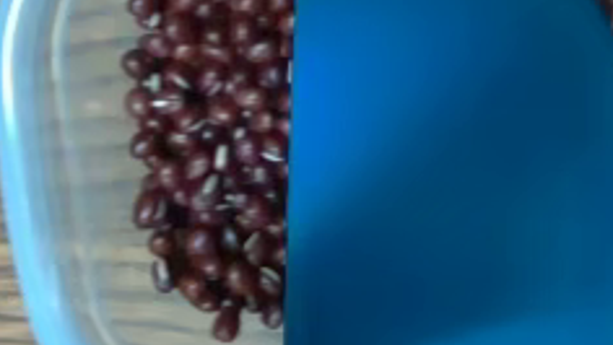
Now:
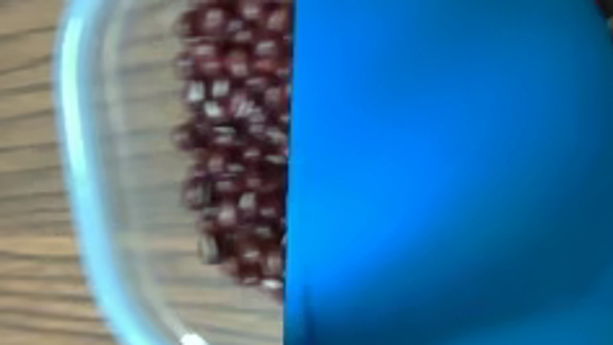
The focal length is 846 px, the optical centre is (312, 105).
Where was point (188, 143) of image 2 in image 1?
[141, 144]
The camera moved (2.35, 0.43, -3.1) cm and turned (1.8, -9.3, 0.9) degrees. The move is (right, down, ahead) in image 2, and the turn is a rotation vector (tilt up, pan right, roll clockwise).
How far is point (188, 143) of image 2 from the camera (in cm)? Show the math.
Match in image 1: (141, 144)
Lens distortion: small
With the camera's turn undone = (141, 144) rotated by (-1.8, 9.3, -0.9) degrees = (281, 171)
Disparity in x = 281 - 188 = 93 px
Pixels from centre = 281 - 312 = -31 px
Depth = (focal length * move right - pixels from centre * move ahead) / disparity = (846 * 2.35 - (-31) * (-3.1)) / 93 = (1988.1 - 96.1) / 93 = 1892 / 93 = 20.3 cm
